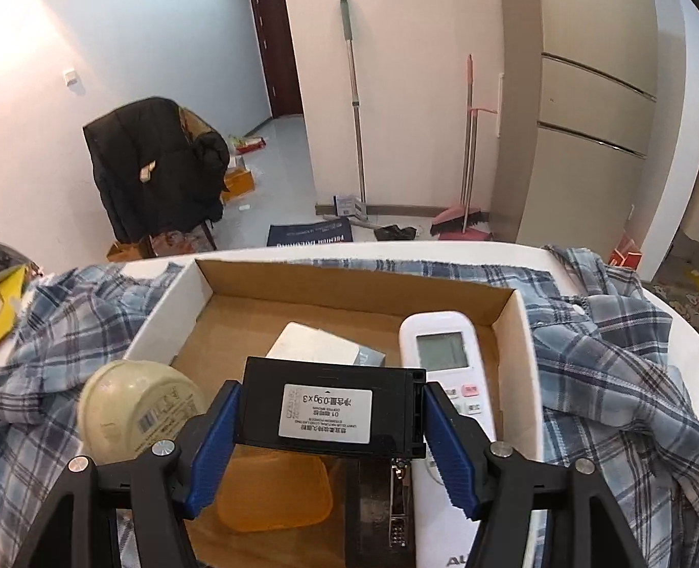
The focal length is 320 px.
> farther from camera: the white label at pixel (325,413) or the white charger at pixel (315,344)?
The white charger.
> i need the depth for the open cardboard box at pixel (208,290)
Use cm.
Roughly 24.0 cm.
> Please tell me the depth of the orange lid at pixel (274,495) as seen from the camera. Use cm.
Roughly 13.4 cm.
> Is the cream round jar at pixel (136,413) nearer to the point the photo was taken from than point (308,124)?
Yes.
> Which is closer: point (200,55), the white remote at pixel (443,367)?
The white remote at pixel (443,367).
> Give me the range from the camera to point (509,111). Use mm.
Roughly 1065 mm.
